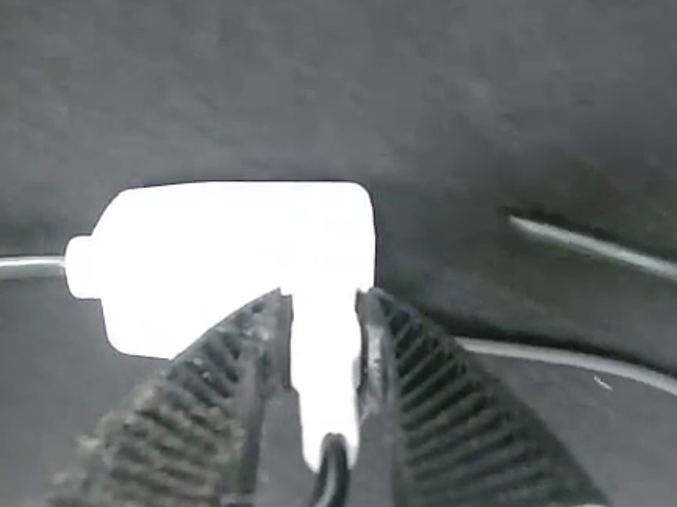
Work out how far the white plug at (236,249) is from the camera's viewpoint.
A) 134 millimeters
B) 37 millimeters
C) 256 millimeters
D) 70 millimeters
A)
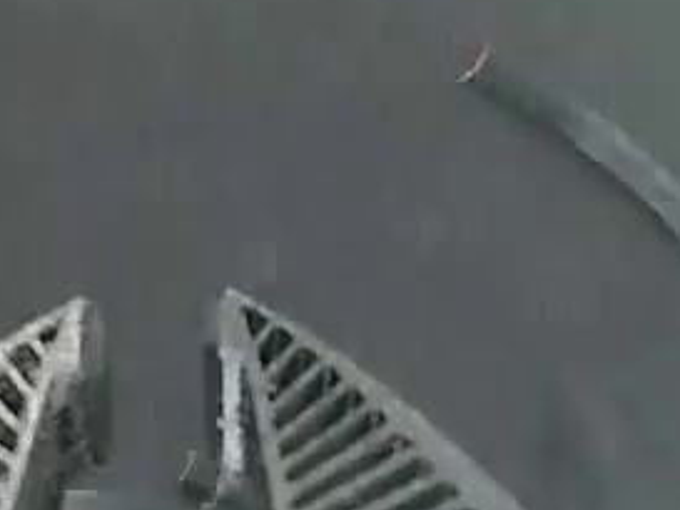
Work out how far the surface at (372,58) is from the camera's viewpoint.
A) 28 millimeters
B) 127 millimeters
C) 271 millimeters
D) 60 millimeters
C)
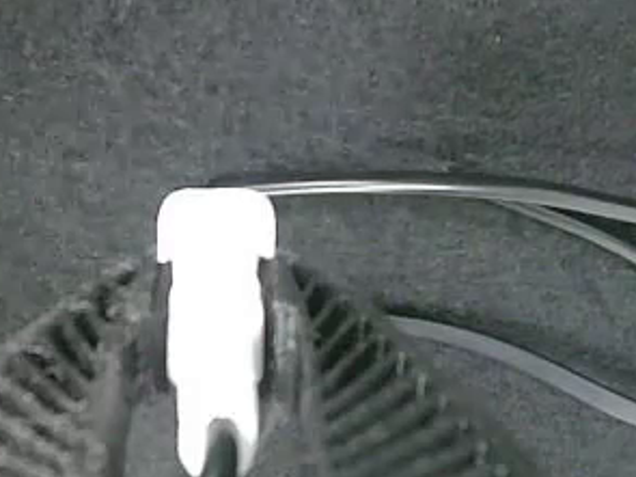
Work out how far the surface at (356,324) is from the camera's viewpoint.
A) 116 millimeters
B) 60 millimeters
A)
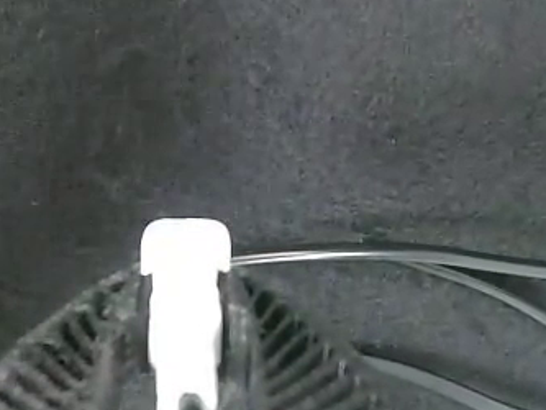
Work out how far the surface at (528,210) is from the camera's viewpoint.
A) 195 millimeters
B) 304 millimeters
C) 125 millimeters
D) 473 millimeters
A)
